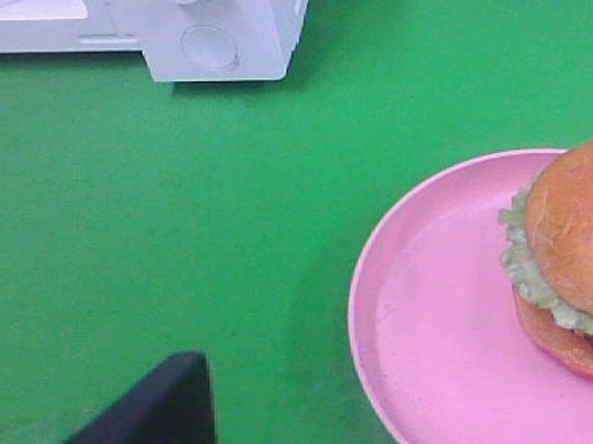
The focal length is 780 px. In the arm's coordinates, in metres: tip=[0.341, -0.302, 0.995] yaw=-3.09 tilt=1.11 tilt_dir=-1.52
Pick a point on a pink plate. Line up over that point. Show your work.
Pink plate: at (442, 361)
Where the gripper would land: below the image
Gap right in the image ≈ 0.023 m
Gap up in the image ≈ 0.148 m
Image right, in the arm's axes = (cos(yaw), sin(yaw)) = (cos(-3.09), sin(-3.09)) = (-0.999, -0.052)
Image up, in the arm's axes = (-sin(yaw), cos(yaw)) = (0.052, -0.999)
Move = gap right × image right + gap up × image up = 0.023 × (-0.999, -0.052) + 0.148 × (0.052, -0.999) = (-0.015, -0.149) m
Target = tip + move = (0.341, -0.302) + (-0.015, -0.149) = (0.326, -0.451) m
Length of the move = √((-0.015)² + (-0.149)²) = 0.150 m
Lined up already (within 0.02 m)? 0.150 ≥ 0.02, so no
